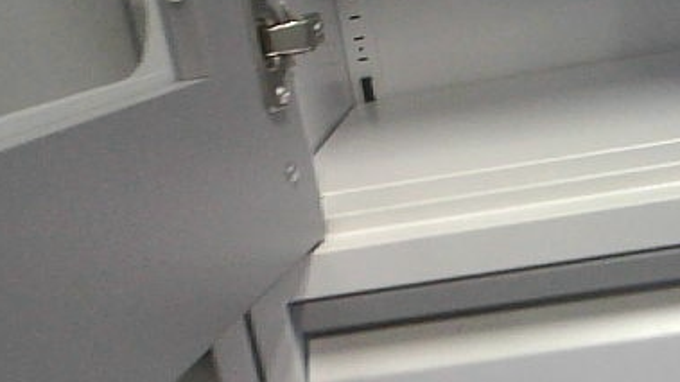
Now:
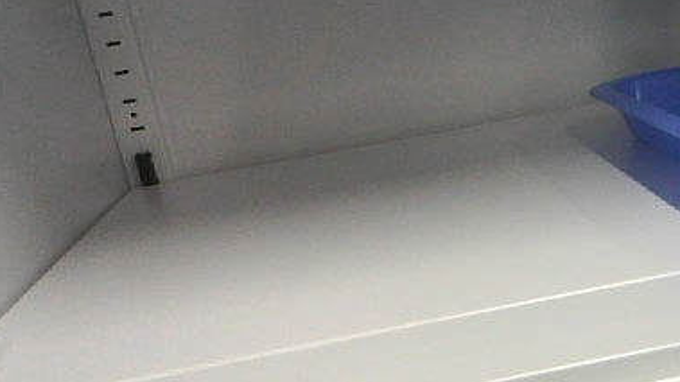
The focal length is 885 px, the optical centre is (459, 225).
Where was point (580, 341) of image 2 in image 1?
[676, 158]
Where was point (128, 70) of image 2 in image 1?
[359, 16]
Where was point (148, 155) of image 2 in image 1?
[369, 79]
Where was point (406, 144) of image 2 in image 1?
[560, 74]
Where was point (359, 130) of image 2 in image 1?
[524, 64]
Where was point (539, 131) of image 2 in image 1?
[664, 63]
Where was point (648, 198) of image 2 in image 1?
out of view
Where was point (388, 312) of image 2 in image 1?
[557, 153]
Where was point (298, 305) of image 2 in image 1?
[499, 153]
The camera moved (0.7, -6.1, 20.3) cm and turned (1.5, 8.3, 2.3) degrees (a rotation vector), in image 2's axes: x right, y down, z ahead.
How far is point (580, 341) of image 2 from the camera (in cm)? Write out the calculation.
Same point in image 1: (676, 158)
Lens distortion: small
Corrected for the turn = (676, 158) rotated by (-1.5, -8.3, -2.3) degrees = (541, 177)
Shift in y = 177 - 341 = -164 px
Pixels from centre = 177 - 225 = -48 px
Depth = (focal length * move down - pixels from centre * move ahead) / shift = (885 * (-6.1) - (-48) * 20.3) / (-164) = (-5398.5 - (-974.4)) / (-164) = -4424.1 / (-164) = 27.0 cm
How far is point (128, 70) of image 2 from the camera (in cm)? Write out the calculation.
Same point in image 1: (359, 16)
Lens distortion: small
Corrected for the turn = (359, 16) rotated by (-1.5, -8.3, -2.3) degrees = (219, 42)
Shift in x = 219 - 128 = 91 px
Pixels from centre = 219 - 459 = -240 px
Depth = (focal length * move right - pixels from centre * move ahead) / shift = (885 * 0.7 - (-240) * 20.3) / 91 = (619.5 - (-4872)) / 91 = 5491.5 / 91 = 60.3 cm
